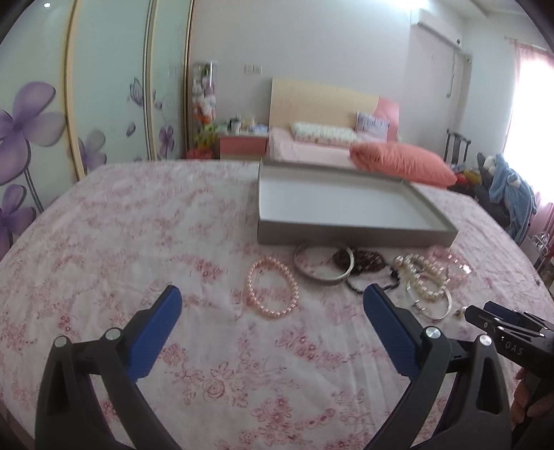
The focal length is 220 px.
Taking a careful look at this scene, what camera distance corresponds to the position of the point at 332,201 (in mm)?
358

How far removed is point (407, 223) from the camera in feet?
1.089

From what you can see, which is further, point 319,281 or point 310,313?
point 319,281

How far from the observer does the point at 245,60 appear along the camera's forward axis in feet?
5.668

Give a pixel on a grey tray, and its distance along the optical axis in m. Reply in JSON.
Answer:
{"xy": [349, 238], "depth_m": 0.256}

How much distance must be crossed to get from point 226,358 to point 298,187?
0.308m

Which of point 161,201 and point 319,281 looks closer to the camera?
point 319,281

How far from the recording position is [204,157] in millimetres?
1879

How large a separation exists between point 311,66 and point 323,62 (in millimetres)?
138

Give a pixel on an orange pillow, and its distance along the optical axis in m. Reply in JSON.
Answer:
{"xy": [403, 161], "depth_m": 1.152}

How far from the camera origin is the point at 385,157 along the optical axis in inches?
45.45

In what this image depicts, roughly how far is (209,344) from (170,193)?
270mm

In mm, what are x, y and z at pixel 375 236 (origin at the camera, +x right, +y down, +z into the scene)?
(124, 14, 258)

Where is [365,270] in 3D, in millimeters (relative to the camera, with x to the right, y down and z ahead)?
(101, 52, 233)

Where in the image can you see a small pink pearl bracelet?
(272, 287)

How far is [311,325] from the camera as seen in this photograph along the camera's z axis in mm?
175

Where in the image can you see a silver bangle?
(324,265)

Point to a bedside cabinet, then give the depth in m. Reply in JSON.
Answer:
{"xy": [242, 145], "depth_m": 1.907}

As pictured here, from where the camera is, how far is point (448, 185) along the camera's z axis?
118.6cm

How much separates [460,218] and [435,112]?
109.09 inches

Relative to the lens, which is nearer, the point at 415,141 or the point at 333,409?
the point at 333,409

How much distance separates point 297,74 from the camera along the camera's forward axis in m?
1.848
